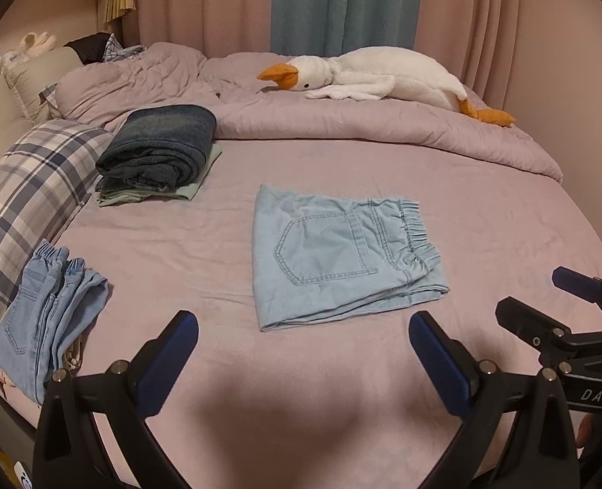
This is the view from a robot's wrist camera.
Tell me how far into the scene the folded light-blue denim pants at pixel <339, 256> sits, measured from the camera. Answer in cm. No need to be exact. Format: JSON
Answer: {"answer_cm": 29}
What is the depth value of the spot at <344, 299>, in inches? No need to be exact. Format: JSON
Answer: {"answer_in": 10}
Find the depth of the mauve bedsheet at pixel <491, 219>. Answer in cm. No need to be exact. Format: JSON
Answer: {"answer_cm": 38}
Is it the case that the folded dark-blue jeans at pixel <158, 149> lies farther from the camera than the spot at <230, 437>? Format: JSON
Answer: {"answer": true}
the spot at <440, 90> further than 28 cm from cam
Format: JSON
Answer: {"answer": true}
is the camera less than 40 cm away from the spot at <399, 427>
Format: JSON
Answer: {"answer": true}
